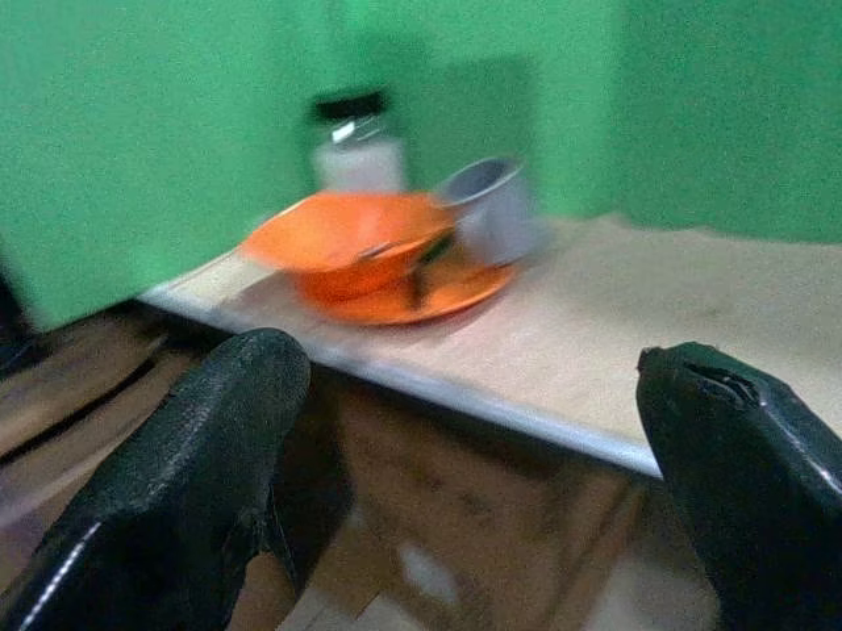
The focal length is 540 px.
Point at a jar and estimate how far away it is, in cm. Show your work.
Position in the image: (358, 157)
Endpoints: (317, 141), (400, 141)
Apparent size = 400 − 317 = 83 px
Real size ≈ 9.7 cm
Distance from the camera = focal length × real size ÷ apparent size = 540 × 9.7 ÷ 83 = 63.1 cm
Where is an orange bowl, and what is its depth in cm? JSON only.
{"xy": [322, 239], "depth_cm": 54.7}
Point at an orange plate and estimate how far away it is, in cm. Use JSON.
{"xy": [461, 283], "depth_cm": 47.1}
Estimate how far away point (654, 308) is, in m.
0.42
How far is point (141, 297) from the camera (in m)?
0.57
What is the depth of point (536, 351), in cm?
38.8
